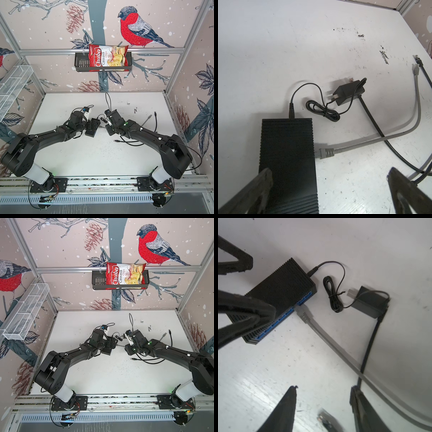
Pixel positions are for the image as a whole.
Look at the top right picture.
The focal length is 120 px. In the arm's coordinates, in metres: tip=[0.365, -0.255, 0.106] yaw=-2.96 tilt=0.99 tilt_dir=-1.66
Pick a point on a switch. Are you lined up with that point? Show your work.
Switch: at (288, 157)
Going straight down, the gripper lands at: (307, 172)
Gap right in the image ≈ -0.025 m
Gap up in the image ≈ 0.016 m
Image right, in the arm's axes = (cos(yaw), sin(yaw)) = (cos(-2.96), sin(-2.96)) = (-0.984, -0.181)
Image up, in the arm's axes = (-sin(yaw), cos(yaw)) = (0.181, -0.984)
Move = gap right × image right + gap up × image up = -0.025 × (-0.984, -0.181) + 0.016 × (0.181, -0.984) = (0.027, -0.011) m
Goal = tip + move = (0.365, -0.255) + (0.027, -0.011) = (0.392, -0.266) m
Distance to move = √(0.027² + (-0.011)²) = 0.029 m
Lined up (within 0.02 m)? 0.029 ≥ 0.02, so no
